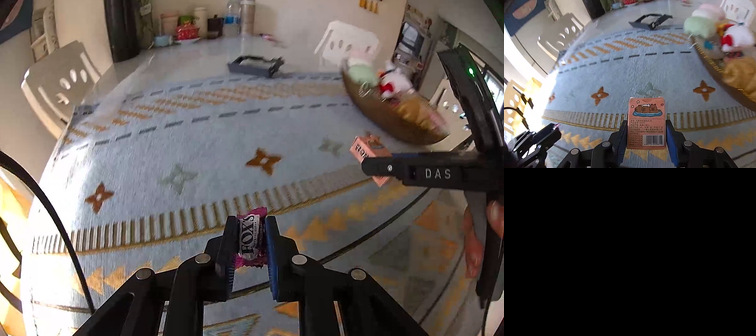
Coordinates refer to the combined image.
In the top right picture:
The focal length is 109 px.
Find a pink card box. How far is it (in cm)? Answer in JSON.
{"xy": [646, 122], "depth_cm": 10.7}
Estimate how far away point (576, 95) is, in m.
0.22
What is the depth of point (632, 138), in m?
0.10
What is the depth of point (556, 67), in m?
0.33
